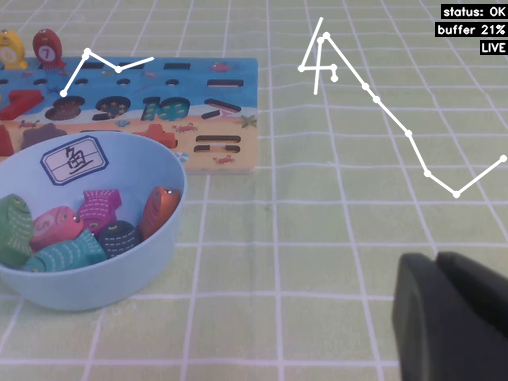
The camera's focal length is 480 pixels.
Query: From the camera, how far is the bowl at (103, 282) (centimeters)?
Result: Approx. 23.7 cm
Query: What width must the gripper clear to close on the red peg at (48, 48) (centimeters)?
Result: Approx. 2.6 cm
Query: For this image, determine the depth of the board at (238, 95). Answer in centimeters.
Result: Approx. 42.8 cm
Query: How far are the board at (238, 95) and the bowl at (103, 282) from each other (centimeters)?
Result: Approx. 24.1 cm
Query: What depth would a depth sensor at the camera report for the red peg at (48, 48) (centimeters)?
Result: Approx. 46.1 cm
